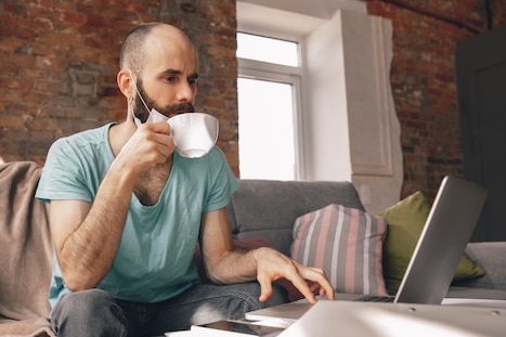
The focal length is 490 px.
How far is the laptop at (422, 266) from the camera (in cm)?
76.9
